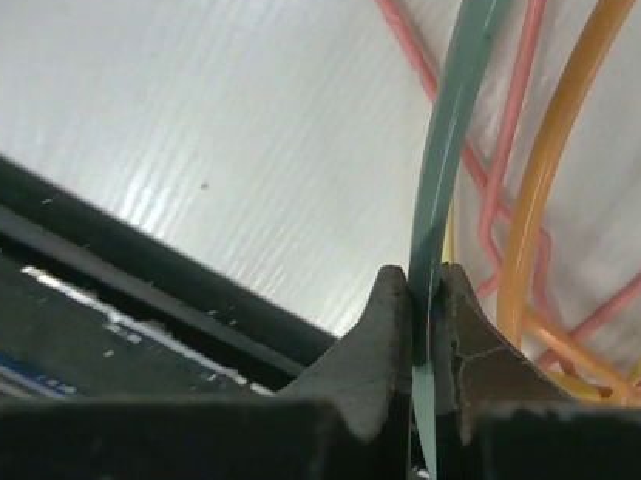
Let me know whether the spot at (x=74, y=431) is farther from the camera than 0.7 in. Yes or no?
yes
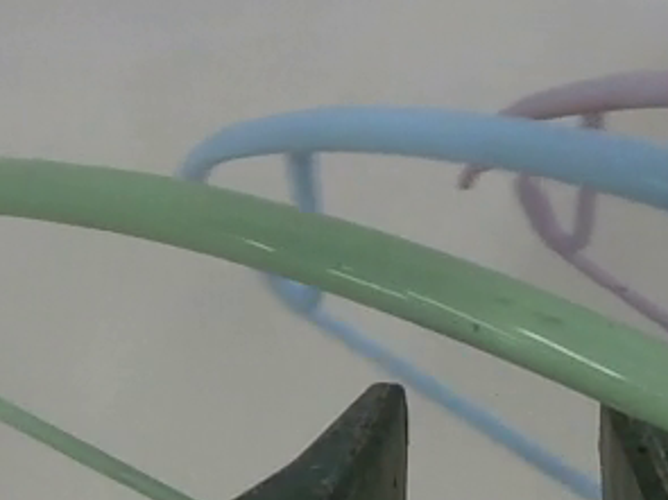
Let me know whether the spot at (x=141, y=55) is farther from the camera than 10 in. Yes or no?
yes
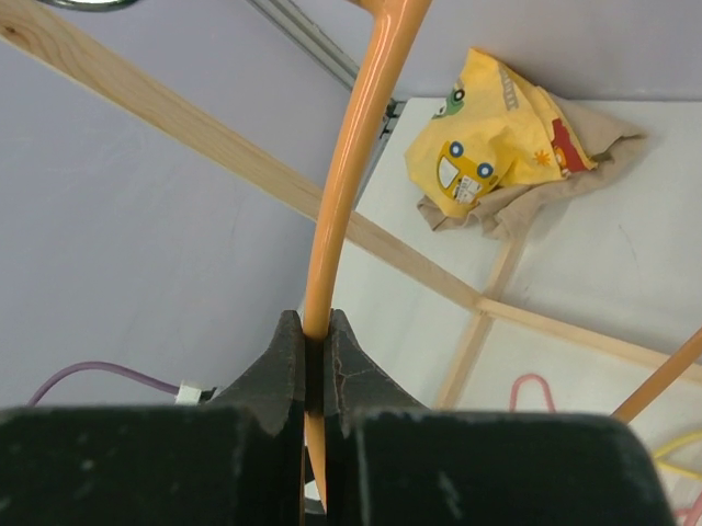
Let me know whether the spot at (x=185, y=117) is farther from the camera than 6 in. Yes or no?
yes
